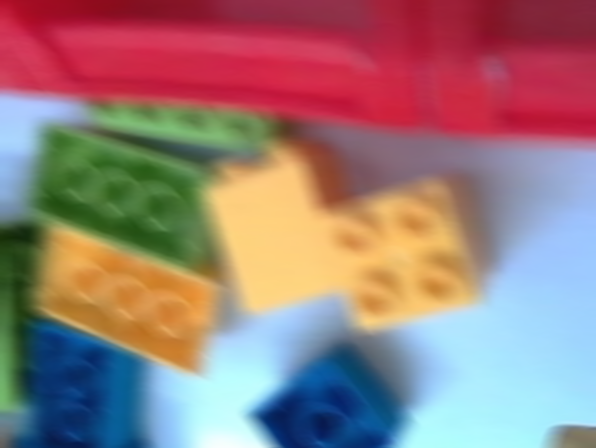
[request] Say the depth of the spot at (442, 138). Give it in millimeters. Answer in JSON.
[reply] {"answer_mm": 207}
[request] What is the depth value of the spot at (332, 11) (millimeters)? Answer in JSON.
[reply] {"answer_mm": 211}
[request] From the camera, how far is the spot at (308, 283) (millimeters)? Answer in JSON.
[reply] {"answer_mm": 194}
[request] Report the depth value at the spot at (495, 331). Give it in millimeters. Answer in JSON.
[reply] {"answer_mm": 209}
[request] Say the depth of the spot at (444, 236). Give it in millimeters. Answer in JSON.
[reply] {"answer_mm": 172}
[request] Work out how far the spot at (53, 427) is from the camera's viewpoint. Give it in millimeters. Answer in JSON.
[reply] {"answer_mm": 246}
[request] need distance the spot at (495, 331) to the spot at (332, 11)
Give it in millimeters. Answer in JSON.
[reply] {"answer_mm": 105}
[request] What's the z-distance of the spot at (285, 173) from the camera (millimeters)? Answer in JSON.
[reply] {"answer_mm": 193}
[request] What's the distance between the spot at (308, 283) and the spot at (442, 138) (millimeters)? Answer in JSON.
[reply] {"answer_mm": 58}
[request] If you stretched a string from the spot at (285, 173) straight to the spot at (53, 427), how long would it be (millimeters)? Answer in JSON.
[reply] {"answer_mm": 129}
